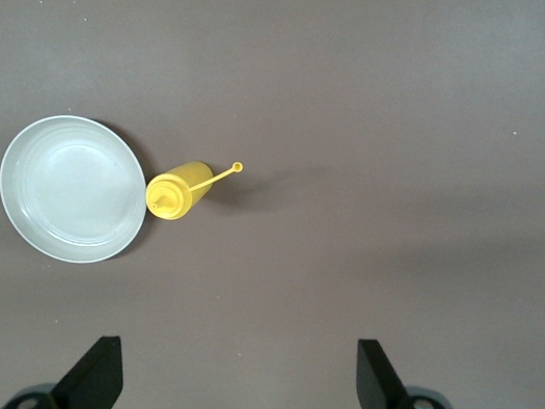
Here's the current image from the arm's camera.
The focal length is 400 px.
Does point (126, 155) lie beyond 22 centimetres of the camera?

yes

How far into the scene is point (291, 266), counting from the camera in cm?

56.7 centimetres

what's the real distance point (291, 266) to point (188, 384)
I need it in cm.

24.9 centimetres

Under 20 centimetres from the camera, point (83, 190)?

no

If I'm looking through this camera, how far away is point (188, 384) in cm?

61.3 centimetres

